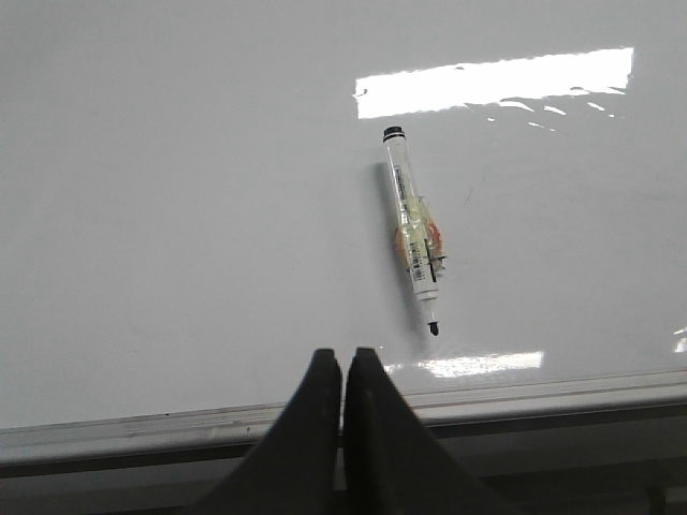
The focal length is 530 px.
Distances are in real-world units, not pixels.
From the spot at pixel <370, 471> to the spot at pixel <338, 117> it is 33cm.
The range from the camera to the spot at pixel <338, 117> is 38cm.
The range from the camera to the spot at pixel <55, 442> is 31cm.
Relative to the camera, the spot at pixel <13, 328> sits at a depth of 33cm.
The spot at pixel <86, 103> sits 38cm from the camera.
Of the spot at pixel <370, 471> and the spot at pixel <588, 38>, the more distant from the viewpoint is the spot at pixel <588, 38>.
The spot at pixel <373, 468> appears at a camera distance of 7cm.
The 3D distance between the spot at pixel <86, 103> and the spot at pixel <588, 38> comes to 38cm.
